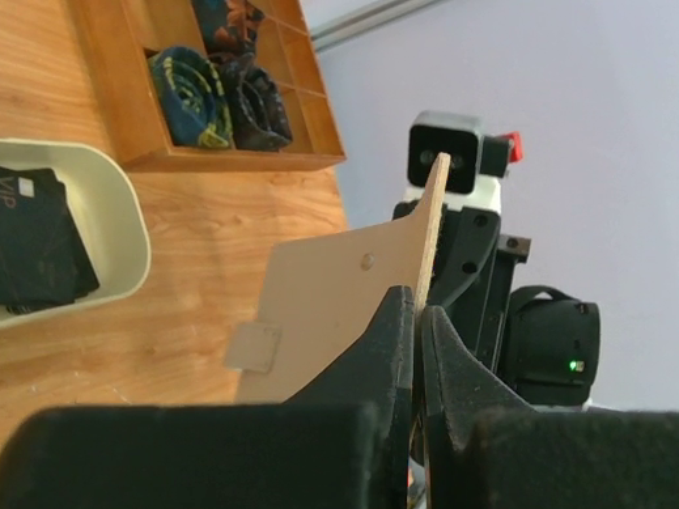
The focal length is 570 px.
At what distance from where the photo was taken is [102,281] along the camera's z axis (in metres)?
0.414

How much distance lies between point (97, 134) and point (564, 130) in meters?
0.604

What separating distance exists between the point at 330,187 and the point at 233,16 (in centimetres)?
31.1

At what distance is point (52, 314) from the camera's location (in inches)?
14.08

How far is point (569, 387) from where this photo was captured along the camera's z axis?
35.0 centimetres

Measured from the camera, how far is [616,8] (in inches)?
29.11

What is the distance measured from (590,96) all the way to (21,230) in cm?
70.3

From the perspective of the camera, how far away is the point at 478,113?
0.829 m

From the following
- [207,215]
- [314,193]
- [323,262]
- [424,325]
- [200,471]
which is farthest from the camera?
[314,193]

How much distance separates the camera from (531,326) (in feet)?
1.138

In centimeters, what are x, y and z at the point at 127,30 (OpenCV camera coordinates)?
(-15.7, -16.9, 44.7)

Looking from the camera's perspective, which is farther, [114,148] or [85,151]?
[114,148]

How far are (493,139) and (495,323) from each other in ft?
0.360

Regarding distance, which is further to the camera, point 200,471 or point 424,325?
point 424,325

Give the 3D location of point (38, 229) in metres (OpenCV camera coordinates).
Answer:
(-0.185, -0.016, 0.380)

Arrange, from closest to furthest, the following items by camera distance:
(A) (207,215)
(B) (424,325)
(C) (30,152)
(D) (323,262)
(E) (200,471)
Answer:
(E) (200,471), (B) (424,325), (D) (323,262), (C) (30,152), (A) (207,215)

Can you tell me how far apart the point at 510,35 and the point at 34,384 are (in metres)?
0.737

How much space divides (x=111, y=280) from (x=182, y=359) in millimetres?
94

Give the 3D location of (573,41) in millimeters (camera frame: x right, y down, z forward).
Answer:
(337, -308, 766)

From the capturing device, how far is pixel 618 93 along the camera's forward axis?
0.741 meters

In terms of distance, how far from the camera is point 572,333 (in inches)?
13.45

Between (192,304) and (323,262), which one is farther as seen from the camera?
(192,304)

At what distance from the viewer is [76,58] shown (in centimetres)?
46.1
